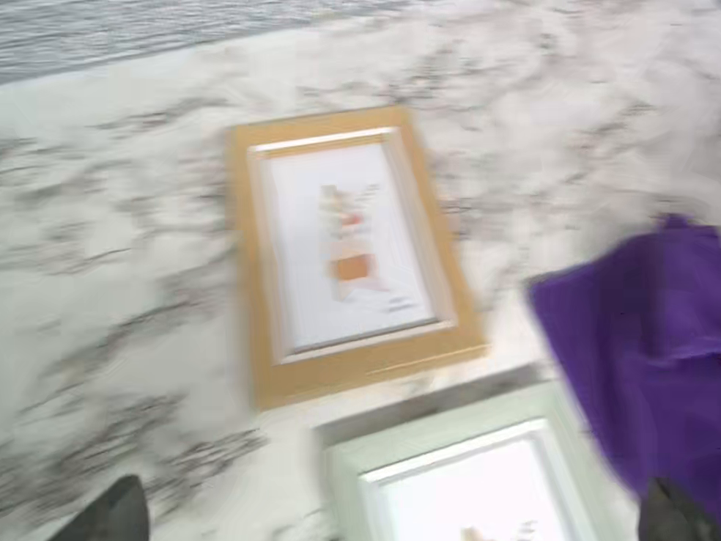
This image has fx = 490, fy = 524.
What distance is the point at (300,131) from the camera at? 13.9 inches
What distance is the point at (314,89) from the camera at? 15.0 inches
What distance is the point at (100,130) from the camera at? 13.9 inches
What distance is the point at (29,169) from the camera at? 13.2 inches
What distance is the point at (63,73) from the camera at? 14.6 inches
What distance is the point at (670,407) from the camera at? 11.5 inches
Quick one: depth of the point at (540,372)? 12.1 inches
